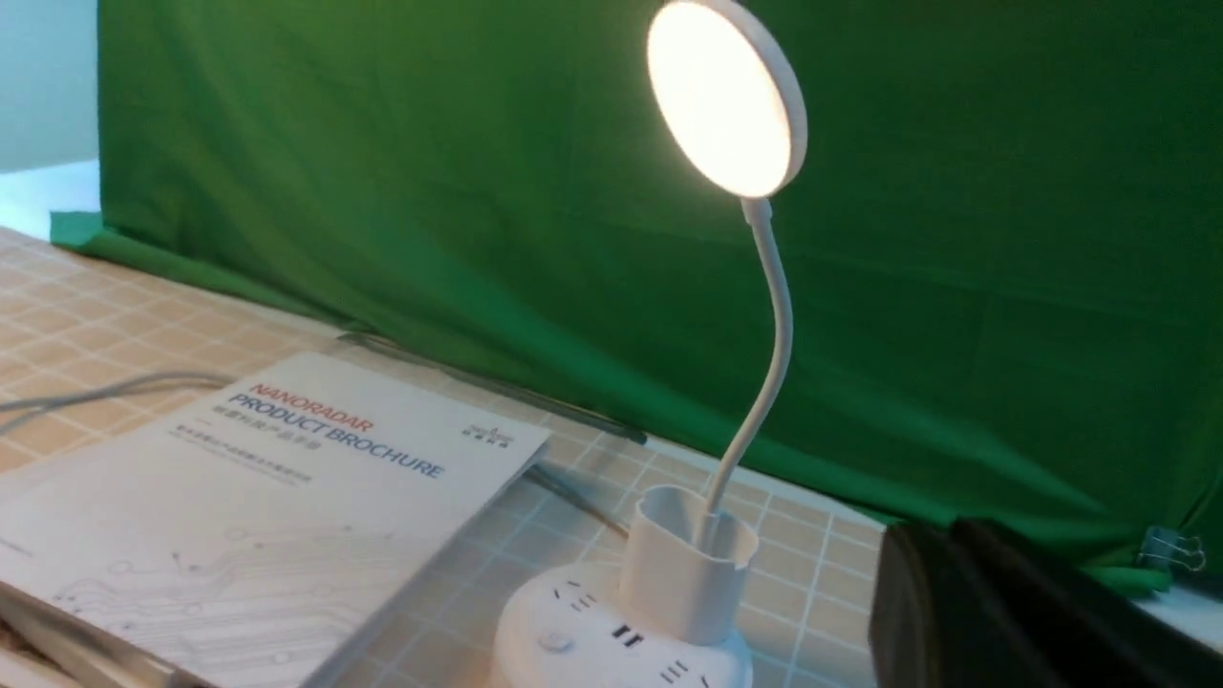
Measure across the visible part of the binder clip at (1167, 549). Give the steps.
Actual size ≈ 4.3 cm
Endpoints: (1142, 544), (1205, 558)
Size in the image = √((1205 - 1142)² + (558 - 544)²) = 65 px
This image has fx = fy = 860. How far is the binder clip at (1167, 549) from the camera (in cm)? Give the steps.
Depth = focal length · actual size / size in the image = 860 · 4.3 / 65 = 56.9 cm
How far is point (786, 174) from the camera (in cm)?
33.9
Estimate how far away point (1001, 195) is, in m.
0.579
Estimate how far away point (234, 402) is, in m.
0.573
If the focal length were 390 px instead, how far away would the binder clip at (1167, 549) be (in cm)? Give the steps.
Depth = focal length · actual size / size in the image = 390 · 4.3 / 65 = 25.8 cm
